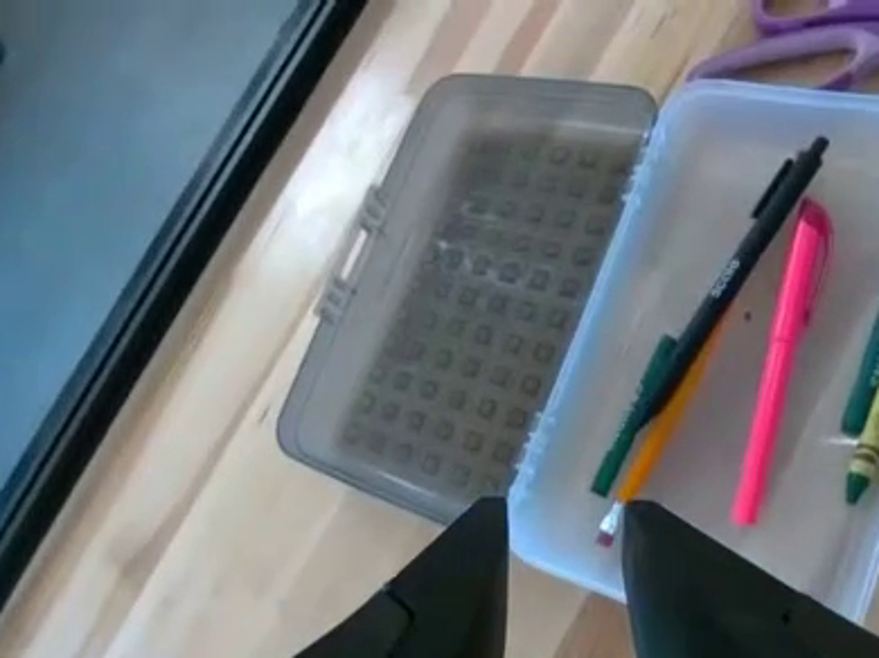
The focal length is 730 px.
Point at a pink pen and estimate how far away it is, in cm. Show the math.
Pixel: (808, 258)
Opposite edges: (741, 524), (820, 207)
Size in the image = √((820 − 741)² + (524 − 207)²) = 327 px
Actual size ≈ 13.7 cm
Depth = focal length × actual size / size in the image = 730 × 13.7 / 327 = 30.6 cm
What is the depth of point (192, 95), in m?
2.154
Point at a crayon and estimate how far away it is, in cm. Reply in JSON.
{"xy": [862, 472], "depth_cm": 26.9}
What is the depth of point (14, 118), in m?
2.532
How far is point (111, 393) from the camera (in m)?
0.457
